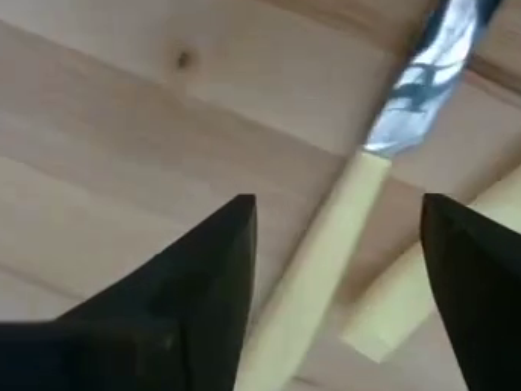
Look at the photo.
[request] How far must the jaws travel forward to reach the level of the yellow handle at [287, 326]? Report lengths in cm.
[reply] The yellow handle at [287, 326]: 4.6 cm.
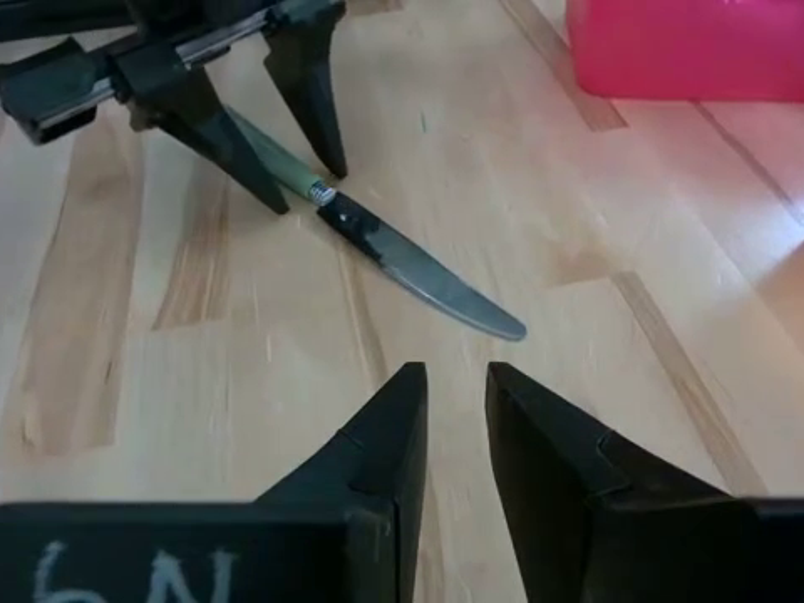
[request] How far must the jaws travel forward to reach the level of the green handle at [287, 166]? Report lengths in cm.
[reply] The green handle at [287, 166]: 18.3 cm.
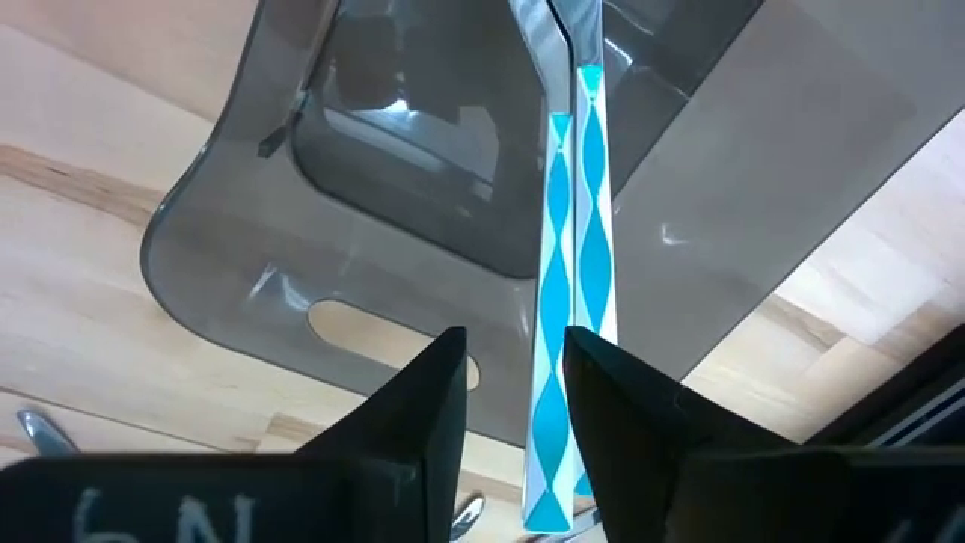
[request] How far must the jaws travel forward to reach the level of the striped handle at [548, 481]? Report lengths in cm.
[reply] The striped handle at [548, 481]: 1.0 cm.
